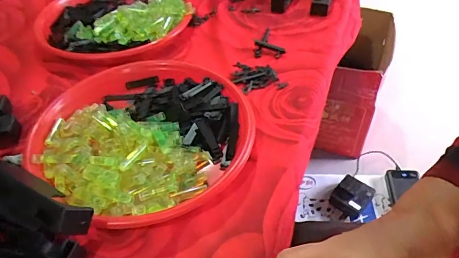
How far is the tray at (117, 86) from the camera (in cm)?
44.9
